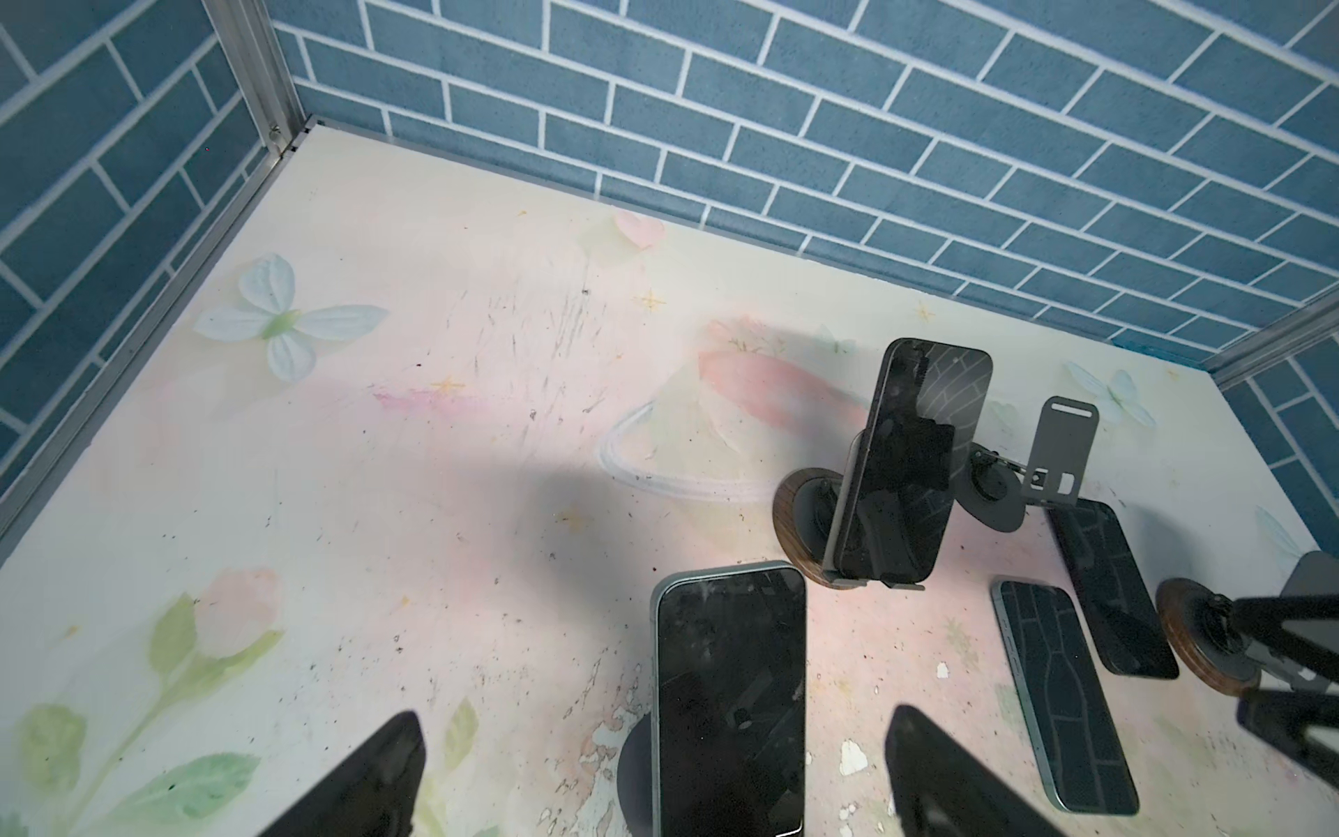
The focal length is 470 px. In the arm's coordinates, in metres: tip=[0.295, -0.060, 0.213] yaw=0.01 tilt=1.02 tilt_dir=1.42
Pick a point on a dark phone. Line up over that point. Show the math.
Dark phone: at (913, 443)
Spot straight below the gripper: (552, 746)
Gap right in the picture ≈ 0.201 m
Gap up in the picture ≈ 0.153 m
Picture right, in the arm's axes = (cos(yaw), sin(yaw)) = (cos(0.01), sin(0.01)) = (1.000, 0.010)
Picture up, in the arm's axes = (-sin(yaw), cos(yaw)) = (-0.010, 1.000)
Move = gap right × picture right + gap up × picture up = 0.201 × (1.000, 0.010) + 0.153 × (-0.010, 1.000) = (0.199, 0.155) m
Goal = tip + move = (0.295, -0.060) + (0.199, 0.155) = (0.494, 0.095) m
Distance to move = √(0.199² + 0.155²) = 0.252 m
Lined up before moving (within 0.02 m)? 0.252 ≥ 0.02, so no
